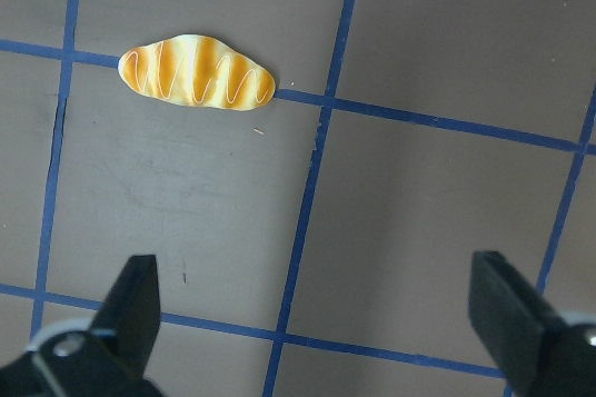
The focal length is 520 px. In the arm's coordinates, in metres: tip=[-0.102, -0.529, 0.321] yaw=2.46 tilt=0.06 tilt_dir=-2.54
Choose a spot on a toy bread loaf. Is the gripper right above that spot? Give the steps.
Toy bread loaf: at (187, 69)
Where the gripper would land: (292, 129)
Gap right in the image: about -0.087 m
Gap up in the image: about 0.055 m
Image right, in the arm's axes = (cos(yaw), sin(yaw)) = (cos(2.46), sin(2.46)) = (-0.777, 0.630)
Image up, in the arm's axes = (-sin(yaw), cos(yaw)) = (-0.630, -0.777)
Move = gap right * image right + gap up * image up = -0.087 * (-0.777, 0.630) + 0.055 * (-0.630, -0.777) = (0.033, -0.098) m
Target = tip + move = (-0.102, -0.529) + (0.033, -0.098) = (-0.069, -0.627) m
Length of the move = sqrt(0.033^2 + (-0.098)^2) = 0.103 m
Lined up (within 0.02 m)? 0.103 >= 0.02, so no
